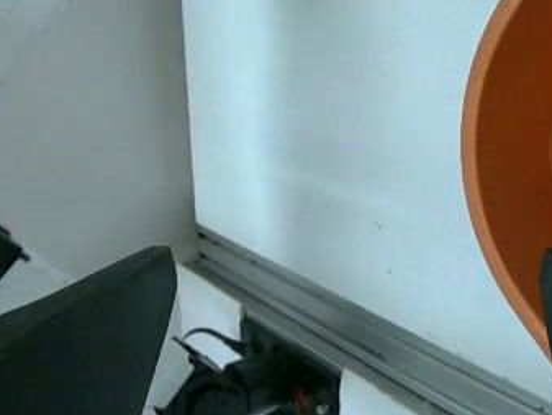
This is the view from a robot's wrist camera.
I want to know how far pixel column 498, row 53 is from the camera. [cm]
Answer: approx. 20.4 cm
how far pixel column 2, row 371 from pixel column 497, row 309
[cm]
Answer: approx. 40.2 cm
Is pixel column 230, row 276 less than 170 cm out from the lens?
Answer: yes
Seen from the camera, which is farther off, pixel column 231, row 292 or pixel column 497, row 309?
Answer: pixel column 231, row 292
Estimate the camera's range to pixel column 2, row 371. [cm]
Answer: approx. 9.0 cm
